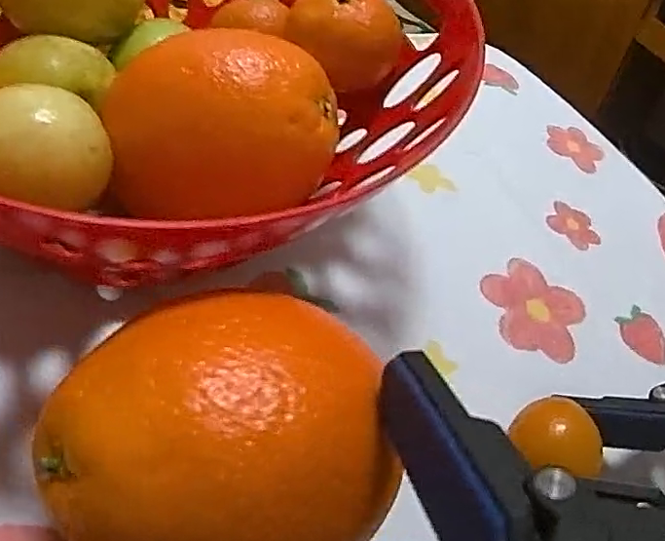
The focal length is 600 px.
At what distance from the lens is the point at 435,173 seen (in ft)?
1.02

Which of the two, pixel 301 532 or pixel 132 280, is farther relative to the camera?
pixel 132 280

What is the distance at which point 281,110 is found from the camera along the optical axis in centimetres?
18.5

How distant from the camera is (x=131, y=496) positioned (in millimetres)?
102

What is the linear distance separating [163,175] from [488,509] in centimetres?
14.6

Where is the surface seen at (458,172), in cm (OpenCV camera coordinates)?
(6.9, -5.1, 31.8)

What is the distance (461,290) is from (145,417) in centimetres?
18.1

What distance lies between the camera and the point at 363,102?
23.6 centimetres

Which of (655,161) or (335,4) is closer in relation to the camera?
(335,4)

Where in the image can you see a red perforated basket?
(436, 59)

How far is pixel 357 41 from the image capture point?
21.5cm

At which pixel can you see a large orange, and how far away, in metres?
[218,444], 0.106 metres

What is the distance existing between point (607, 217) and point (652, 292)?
5.6 centimetres

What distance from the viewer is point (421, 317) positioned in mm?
246

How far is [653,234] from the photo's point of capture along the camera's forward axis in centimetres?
33.7

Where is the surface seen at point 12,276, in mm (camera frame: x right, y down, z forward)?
(-119, 4, 202)

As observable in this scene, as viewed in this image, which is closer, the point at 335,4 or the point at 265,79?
the point at 265,79

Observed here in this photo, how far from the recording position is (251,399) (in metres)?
0.11

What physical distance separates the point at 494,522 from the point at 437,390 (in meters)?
0.03
